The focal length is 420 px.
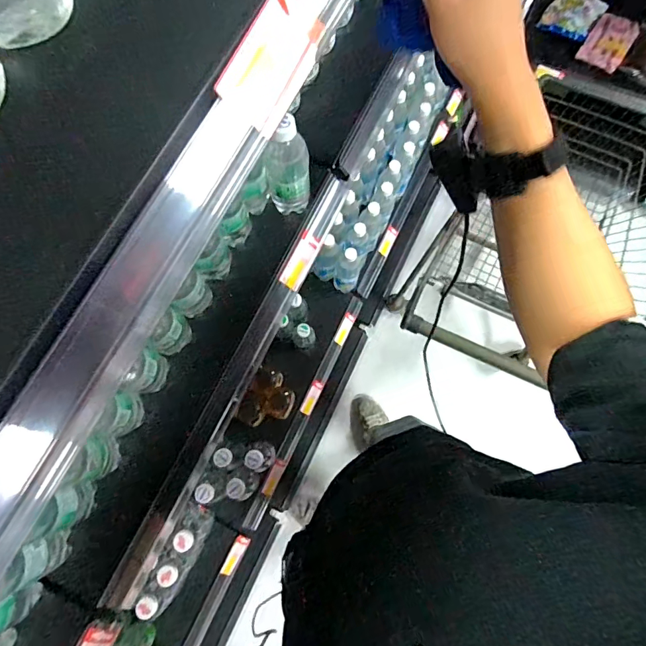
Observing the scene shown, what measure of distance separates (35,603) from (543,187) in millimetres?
725

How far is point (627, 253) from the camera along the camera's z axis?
1014 millimetres

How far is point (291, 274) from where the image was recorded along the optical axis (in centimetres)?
64.8

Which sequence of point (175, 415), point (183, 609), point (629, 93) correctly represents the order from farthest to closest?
point (629, 93) > point (183, 609) > point (175, 415)

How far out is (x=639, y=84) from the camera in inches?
52.41

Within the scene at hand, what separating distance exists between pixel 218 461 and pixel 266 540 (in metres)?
0.583

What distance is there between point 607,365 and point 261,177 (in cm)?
45.3

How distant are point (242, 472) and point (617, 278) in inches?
35.14

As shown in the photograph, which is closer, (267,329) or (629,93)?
(267,329)

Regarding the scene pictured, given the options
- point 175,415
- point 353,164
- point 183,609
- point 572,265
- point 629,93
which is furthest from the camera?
point 629,93

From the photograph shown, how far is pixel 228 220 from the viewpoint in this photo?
551 mm

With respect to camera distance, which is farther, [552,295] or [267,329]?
[267,329]

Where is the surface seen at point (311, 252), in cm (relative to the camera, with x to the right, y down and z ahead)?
(-1.9, -11.2, 66.3)

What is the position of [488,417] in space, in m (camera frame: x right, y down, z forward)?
(0.482, 0.277, 1.263)

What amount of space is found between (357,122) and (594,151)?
0.820 meters

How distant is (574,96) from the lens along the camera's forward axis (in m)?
1.082

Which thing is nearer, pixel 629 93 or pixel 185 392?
pixel 185 392

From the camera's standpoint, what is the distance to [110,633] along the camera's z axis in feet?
1.832

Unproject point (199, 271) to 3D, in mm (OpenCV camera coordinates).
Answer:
(-159, -66, 536)

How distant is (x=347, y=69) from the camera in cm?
68.7

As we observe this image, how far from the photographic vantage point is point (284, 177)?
1.886ft

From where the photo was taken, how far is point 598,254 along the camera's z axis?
1.165 ft

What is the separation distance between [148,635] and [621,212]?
155.7 cm
